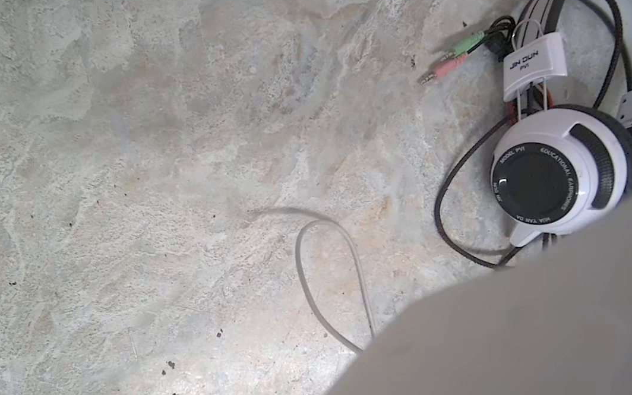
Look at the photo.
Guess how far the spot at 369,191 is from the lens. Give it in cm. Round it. 38 centimeters.
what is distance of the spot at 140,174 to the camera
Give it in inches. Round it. 11 inches.
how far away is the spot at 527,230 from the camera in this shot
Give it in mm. 414 millimeters.
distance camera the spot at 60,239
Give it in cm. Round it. 26 centimeters.
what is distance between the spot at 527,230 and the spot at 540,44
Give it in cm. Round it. 15 centimeters.
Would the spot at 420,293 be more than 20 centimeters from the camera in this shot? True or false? True.
